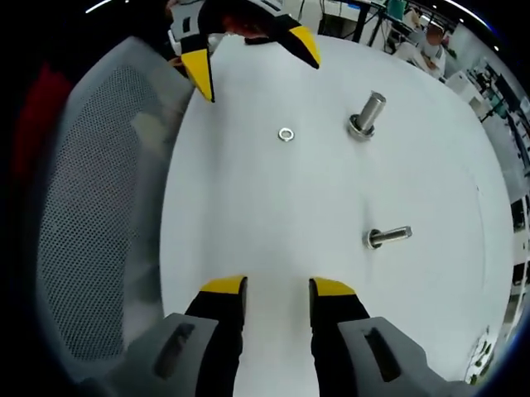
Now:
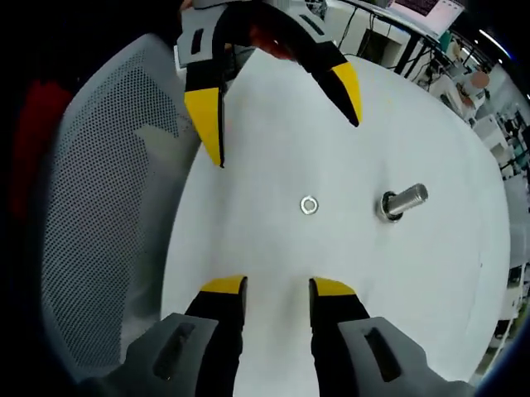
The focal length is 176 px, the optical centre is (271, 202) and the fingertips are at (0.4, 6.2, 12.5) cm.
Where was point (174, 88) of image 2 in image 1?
[160, 78]
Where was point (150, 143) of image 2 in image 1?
[139, 129]
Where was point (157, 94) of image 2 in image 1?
[144, 87]
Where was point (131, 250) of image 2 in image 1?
[126, 237]
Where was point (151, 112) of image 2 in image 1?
[139, 103]
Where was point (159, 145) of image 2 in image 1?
[146, 131]
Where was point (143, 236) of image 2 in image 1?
[137, 220]
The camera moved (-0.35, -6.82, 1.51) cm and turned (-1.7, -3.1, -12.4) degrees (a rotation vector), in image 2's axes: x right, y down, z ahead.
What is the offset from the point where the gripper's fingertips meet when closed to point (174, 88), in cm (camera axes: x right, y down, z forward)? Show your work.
Match in image 1: (160, 78)
Lens distortion: too large to triangulate
Depth ≈ 17.2 cm
Right of the camera ≈ -13.0 cm
Down from the camera ≈ -15.3 cm
Offset = (right, down, depth) − fingertips = (-13.0, -15.3, 17.2) − (0.4, 6.2, 12.5) = (-13.4, -21.5, 4.7) cm
Between the fingers? no
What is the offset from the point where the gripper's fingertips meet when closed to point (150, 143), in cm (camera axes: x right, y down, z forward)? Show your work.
Match in image 1: (139, 129)
Lens distortion: too large to triangulate
Depth ≈ 16.4 cm
Right of the camera ≈ -14.3 cm
Down from the camera ≈ -7.0 cm
Offset = (right, down, depth) − fingertips = (-14.3, -7.0, 16.4) − (0.4, 6.2, 12.5) = (-14.7, -13.2, 3.9) cm
Between the fingers? no
